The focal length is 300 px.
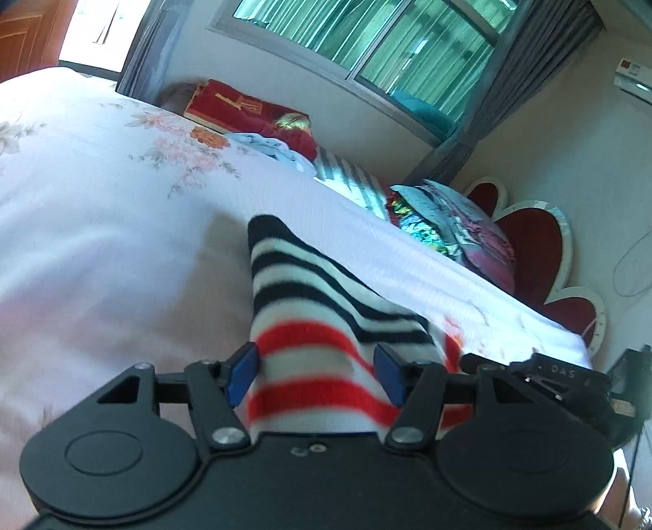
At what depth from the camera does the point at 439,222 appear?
4.049ft

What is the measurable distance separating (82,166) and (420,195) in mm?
1450

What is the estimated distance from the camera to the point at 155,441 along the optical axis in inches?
2.06

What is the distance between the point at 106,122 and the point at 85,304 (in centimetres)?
24.2

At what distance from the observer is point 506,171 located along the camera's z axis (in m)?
1.727

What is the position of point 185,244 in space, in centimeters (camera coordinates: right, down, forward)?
(-10.6, -2.6, 22.1)

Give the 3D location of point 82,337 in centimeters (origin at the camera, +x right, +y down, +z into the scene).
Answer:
(-13.2, 3.3, 12.8)

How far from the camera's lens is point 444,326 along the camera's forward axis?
38.4 cm

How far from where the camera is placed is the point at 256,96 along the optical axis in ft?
4.582

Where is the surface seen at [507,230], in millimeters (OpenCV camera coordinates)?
(1151, -293, 1586)

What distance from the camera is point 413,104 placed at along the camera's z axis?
5.884 ft

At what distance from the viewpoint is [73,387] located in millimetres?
107

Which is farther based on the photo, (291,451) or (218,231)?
(218,231)

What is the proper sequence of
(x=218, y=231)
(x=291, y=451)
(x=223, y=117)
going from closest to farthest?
(x=291, y=451)
(x=218, y=231)
(x=223, y=117)

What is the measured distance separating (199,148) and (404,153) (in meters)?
1.733

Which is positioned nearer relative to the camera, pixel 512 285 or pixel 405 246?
pixel 405 246

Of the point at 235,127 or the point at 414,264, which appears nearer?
the point at 414,264

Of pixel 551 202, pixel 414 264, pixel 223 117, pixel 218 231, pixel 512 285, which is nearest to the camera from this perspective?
pixel 218 231

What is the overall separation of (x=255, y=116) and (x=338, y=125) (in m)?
0.577

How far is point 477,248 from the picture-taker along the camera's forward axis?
3.587ft

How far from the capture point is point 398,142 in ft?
5.653

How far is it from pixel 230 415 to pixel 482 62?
95.98 inches

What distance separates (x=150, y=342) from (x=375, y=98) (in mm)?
1802
